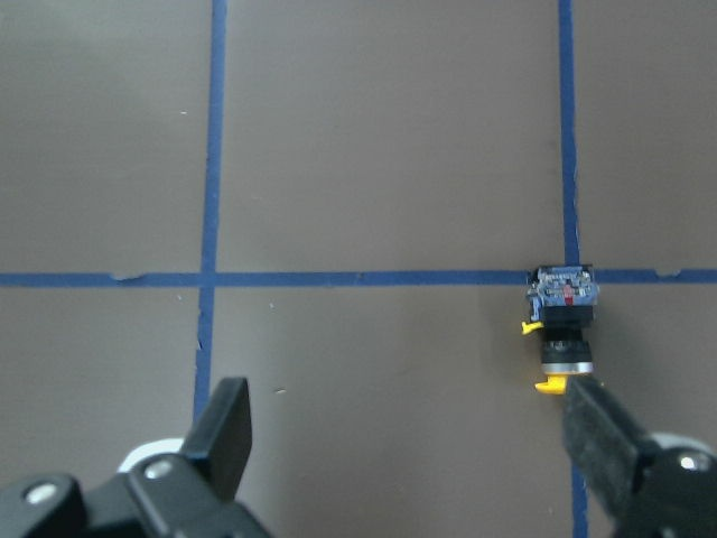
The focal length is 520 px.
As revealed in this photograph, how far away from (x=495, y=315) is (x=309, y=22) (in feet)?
0.779

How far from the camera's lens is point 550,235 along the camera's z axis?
1.133ft

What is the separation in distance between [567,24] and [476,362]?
240mm

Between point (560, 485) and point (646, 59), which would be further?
point (646, 59)

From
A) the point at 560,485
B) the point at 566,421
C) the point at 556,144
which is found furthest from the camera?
the point at 556,144

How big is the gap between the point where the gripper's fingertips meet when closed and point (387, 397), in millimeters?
181

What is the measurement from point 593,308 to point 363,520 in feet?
0.651

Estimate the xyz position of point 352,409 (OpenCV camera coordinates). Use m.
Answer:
(-0.010, 0.091, 0.334)

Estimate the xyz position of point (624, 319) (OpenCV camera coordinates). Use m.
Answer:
(0.166, 0.034, 0.338)

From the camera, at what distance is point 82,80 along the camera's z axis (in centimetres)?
36.3

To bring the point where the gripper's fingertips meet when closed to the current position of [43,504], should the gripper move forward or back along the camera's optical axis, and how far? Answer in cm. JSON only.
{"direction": "back", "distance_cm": 6.9}

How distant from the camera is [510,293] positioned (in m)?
0.342

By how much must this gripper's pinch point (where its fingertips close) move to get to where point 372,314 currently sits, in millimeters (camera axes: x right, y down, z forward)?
(-8, -8, 182)

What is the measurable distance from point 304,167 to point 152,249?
0.114m

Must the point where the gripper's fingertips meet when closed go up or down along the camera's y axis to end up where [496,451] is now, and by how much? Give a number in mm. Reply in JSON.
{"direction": "down", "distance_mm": 77}

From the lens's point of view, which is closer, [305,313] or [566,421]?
[566,421]

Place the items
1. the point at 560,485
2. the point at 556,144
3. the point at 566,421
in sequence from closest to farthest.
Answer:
1. the point at 566,421
2. the point at 560,485
3. the point at 556,144

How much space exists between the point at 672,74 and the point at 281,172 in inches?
10.80

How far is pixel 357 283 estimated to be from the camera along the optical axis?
0.344 m

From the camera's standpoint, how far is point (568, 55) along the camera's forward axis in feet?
1.176

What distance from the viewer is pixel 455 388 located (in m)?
0.335

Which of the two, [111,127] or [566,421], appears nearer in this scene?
[566,421]

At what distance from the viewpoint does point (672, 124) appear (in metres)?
0.352

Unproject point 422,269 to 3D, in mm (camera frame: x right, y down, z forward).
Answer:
(36, 1, 344)

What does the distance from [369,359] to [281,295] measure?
0.231ft

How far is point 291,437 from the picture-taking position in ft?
1.091

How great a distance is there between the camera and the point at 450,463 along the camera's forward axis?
329 mm
